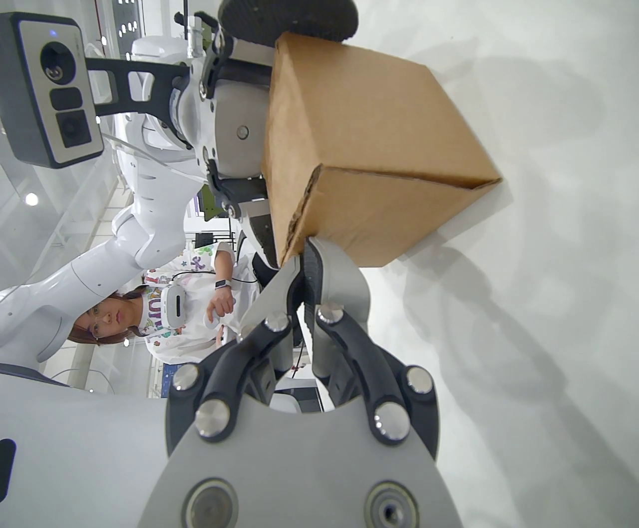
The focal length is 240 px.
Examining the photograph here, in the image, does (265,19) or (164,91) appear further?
(164,91)

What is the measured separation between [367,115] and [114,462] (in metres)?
0.499

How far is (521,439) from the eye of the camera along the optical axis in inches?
3.62

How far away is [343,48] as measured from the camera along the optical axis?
0.106 meters

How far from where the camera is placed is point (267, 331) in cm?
7.9

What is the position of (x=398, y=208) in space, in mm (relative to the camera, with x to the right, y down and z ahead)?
(37, -20, 102)

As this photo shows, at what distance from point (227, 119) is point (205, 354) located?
963 mm

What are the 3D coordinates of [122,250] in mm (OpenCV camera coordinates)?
(-348, -6, 426)

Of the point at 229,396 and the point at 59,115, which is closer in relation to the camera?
the point at 229,396

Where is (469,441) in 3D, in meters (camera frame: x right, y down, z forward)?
(0.085, 0.101, 0.118)

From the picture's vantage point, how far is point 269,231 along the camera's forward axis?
0.523 feet

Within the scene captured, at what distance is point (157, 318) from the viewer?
0.840 meters

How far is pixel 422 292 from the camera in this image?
0.146 m

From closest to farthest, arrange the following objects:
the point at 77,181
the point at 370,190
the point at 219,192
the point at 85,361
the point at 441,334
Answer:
the point at 370,190, the point at 441,334, the point at 219,192, the point at 85,361, the point at 77,181

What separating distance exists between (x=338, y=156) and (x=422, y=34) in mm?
114

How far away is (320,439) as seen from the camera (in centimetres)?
5.5

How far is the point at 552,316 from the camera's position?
8.1 centimetres

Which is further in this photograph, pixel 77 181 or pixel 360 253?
pixel 77 181

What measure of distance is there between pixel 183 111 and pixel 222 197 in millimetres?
66

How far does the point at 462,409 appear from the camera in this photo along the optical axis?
122 millimetres

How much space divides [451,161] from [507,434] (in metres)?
0.125

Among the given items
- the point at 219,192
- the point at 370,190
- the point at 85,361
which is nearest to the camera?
the point at 370,190

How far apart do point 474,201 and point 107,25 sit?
26.897 feet
